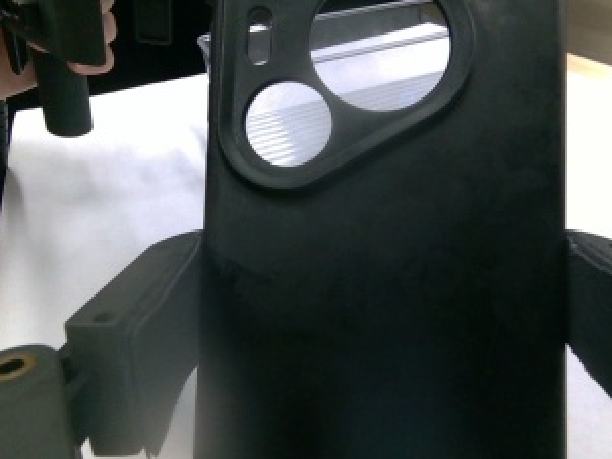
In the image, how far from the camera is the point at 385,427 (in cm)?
7.7

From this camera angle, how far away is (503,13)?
0.254 feet

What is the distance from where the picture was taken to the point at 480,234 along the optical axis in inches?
3.13

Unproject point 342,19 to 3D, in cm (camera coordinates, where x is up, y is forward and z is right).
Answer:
(17.7, 36.7, 3.1)

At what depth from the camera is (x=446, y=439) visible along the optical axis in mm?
75

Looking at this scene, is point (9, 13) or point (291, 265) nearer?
point (291, 265)

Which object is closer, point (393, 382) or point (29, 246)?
point (393, 382)

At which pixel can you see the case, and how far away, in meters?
(379, 236), 0.082 meters

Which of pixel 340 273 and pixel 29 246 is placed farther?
pixel 29 246

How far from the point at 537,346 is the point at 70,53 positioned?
149 mm

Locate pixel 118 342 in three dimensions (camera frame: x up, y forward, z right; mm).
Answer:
(-16, 66, -27)

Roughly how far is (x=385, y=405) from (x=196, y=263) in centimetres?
4.4

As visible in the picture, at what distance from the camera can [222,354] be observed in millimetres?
87

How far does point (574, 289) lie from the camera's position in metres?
0.08

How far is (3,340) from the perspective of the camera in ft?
0.74

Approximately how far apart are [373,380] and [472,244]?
3.1 cm

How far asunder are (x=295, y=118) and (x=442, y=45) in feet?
0.40

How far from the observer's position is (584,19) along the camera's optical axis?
1.39m
